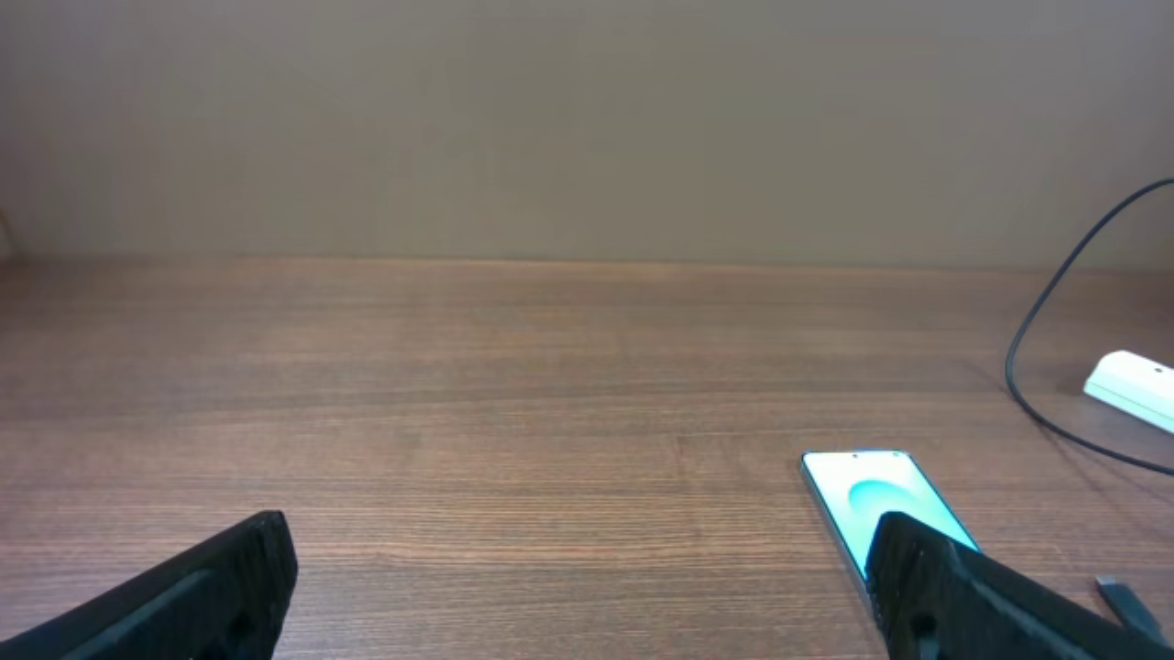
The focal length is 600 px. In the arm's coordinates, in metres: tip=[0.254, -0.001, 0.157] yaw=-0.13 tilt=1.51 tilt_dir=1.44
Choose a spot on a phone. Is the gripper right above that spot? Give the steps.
Phone: at (866, 483)
Where the gripper would land: below the image
Offset right in the image ≈ 0.170 m
Offset up in the image ≈ 0.192 m
Image right, in the arm's axes = (cos(yaw), sin(yaw)) = (cos(-0.13), sin(-0.13)) = (0.992, -0.130)
Image up, in the arm's axes = (-sin(yaw), cos(yaw)) = (0.130, 0.992)
Move = offset right * image right + offset up * image up = 0.170 * (0.992, -0.130) + 0.192 * (0.130, 0.992) = (0.194, 0.168) m
Target = tip + move = (0.254, -0.001) + (0.194, 0.168) = (0.448, 0.167) m
Length of the move = sqrt(0.194^2 + 0.168^2) = 0.257 m
Lined up (within 0.02 m)? 0.257 >= 0.02, so no
